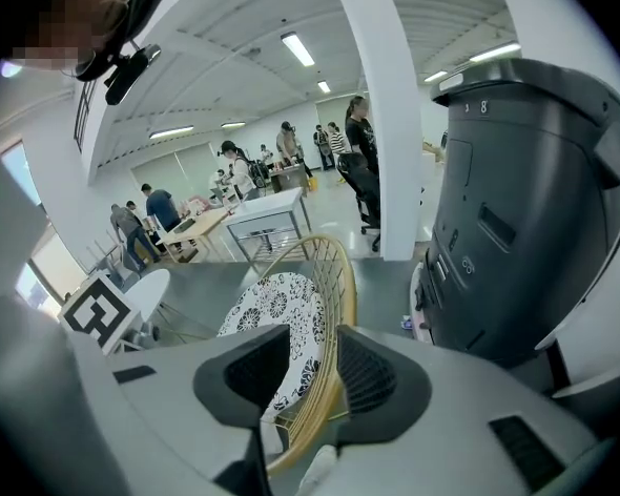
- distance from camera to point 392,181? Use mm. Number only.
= 769
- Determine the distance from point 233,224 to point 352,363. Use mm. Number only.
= 1493
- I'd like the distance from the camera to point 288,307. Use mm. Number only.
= 442
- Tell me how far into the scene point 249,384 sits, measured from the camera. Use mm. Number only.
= 65
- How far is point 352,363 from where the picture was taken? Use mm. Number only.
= 81
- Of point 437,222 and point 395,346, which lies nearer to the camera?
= point 395,346
